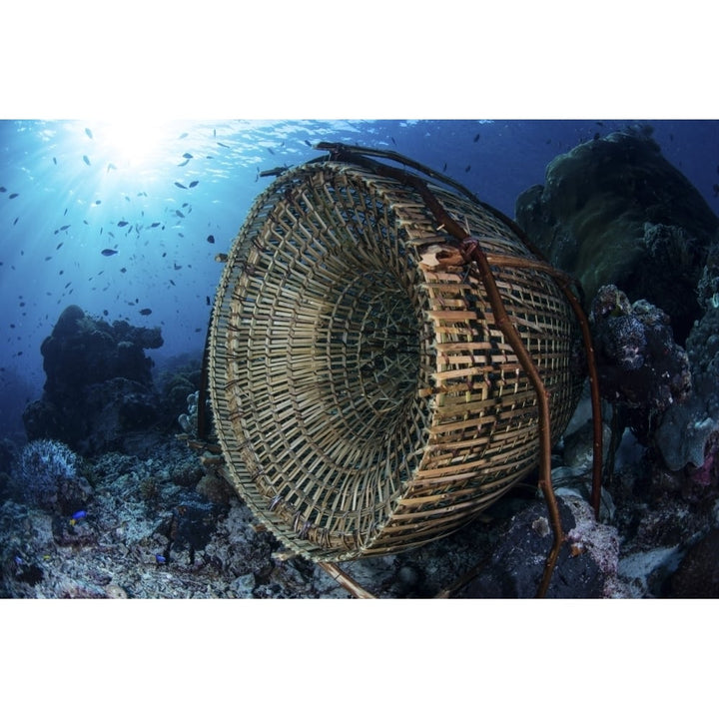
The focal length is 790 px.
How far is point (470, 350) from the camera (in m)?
2.041
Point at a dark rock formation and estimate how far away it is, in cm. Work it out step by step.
Position in the image: (637, 359)
Edges: (611, 285), (647, 442)
Size in the image = sqrt((647 - 611)^2 + (442 - 285)^2) = 161 px
True size ≈ 48.0 cm
Depth = focal length * true size / size in the image = 790 * 48.0 / 161 = 235.5 cm
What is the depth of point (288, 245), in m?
2.708
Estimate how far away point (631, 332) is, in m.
2.322
